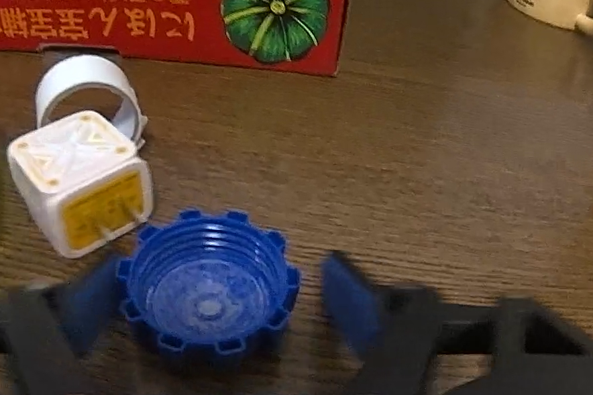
the ridged blue plastic cap located at (209, 288) width across = 4.8 cm
the ridged blue plastic cap located at (209, 288) z distance from camera = 13.7 cm
